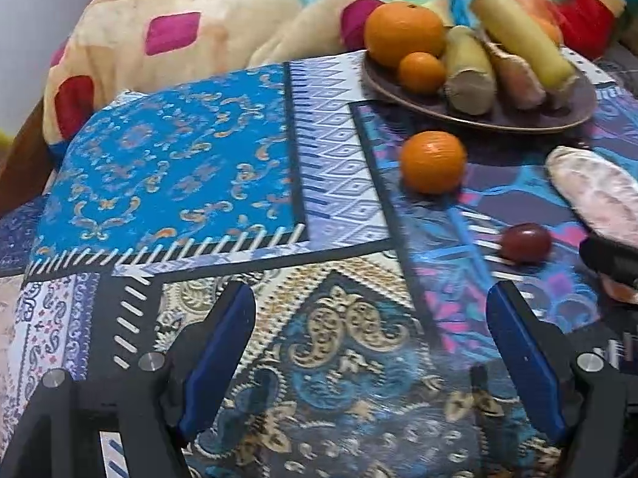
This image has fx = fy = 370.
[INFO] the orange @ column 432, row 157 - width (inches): 1.4
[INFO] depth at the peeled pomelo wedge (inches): 7.1
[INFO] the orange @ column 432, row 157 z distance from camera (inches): 7.6
